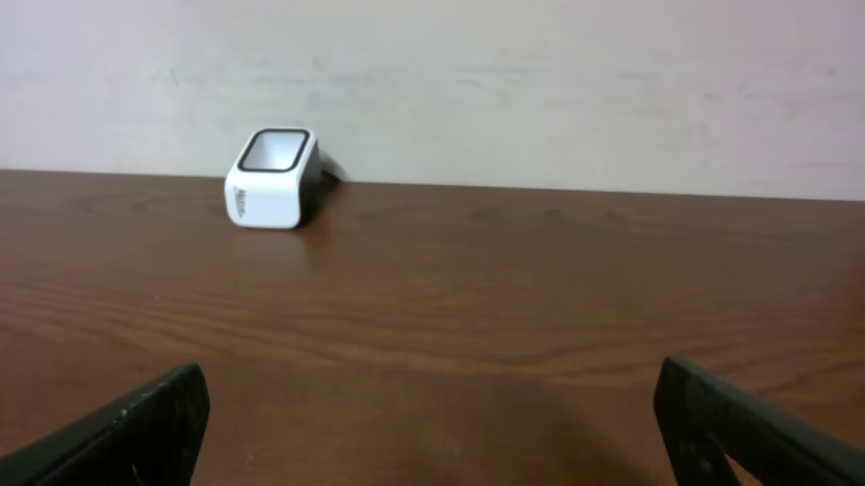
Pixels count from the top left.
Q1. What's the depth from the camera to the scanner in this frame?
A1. 47.4 centimeters

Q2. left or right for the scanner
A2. left

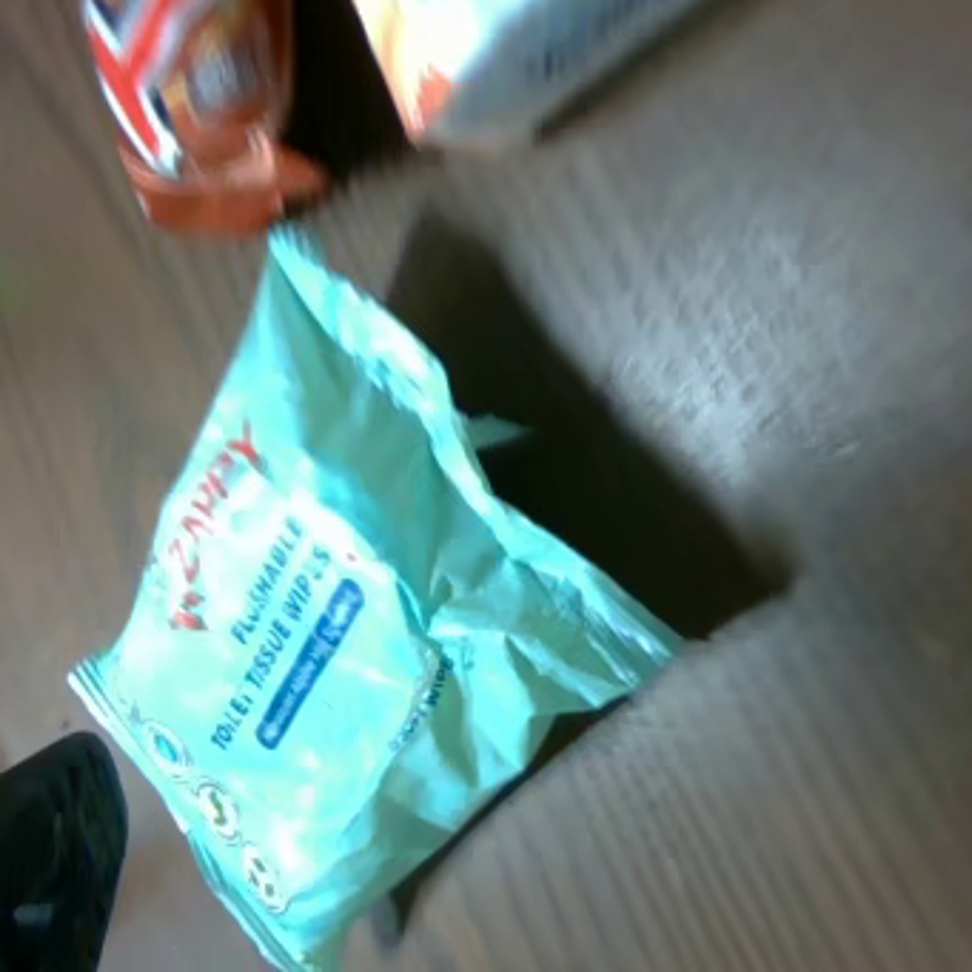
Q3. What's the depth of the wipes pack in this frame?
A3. 13.8 centimeters

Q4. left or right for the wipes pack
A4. left

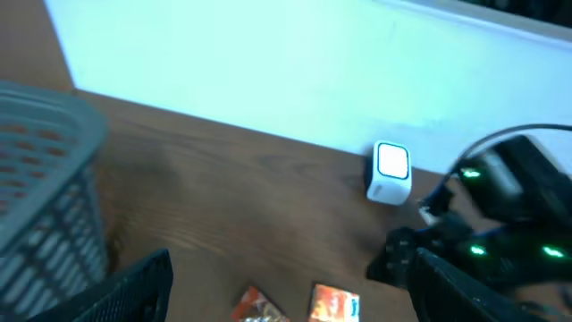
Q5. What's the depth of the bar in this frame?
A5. 41.3 centimeters

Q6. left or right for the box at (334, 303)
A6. right

